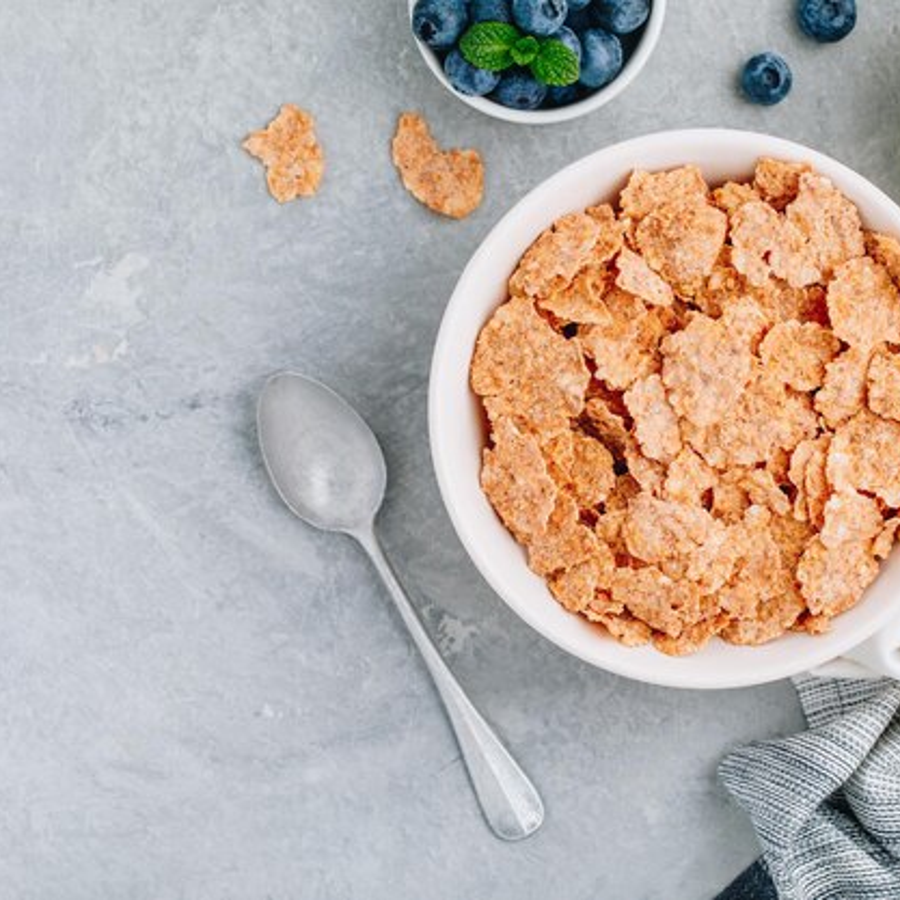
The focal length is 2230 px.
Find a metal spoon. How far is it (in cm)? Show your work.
Pixel: (348, 506)
Opposite edges: (275, 376), (529, 834)
Size in pixels = √((529 - 275)² + (834 - 376)²) = 524 px
Physical size ≈ 14.9 cm
Depth = focal length · physical size / size in pixels = 2230 · 14.9 / 524 = 63.4 cm
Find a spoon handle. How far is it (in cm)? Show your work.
Pixel: (469, 726)
Opposite edges: (363, 532), (527, 836)
Size in pixels = √((527 - 363)² + (836 - 532)²) = 345 px
Physical size ≈ 10.0 cm
Depth = focal length · physical size / size in pixels = 2230 · 10.0 / 345 = 64.6 cm
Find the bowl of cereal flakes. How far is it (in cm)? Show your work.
Pixel: (706, 411)
Opposite edges: (655, 134), (758, 683)
Size in pixels = √((758 - 655)² + (683 - 134)²) = 559 px
Physical size ≈ 14.6 cm
Depth = focal length · physical size / size in pixels = 2230 · 14.6 / 559 = 58.2 cm
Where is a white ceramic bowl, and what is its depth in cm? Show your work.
Pixel: (469, 419)
Opposite edges: (516, 208), (849, 648)
Size in pixels = √((849 - 516)² + (648 - 208)²) = 552 px
Physical size ≈ 14.5 cm
Depth = focal length · physical size / size in pixels = 2230 · 14.5 / 552 = 58.6 cm
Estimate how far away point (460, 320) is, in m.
0.59
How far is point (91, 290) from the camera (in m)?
0.64
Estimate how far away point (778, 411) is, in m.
0.58
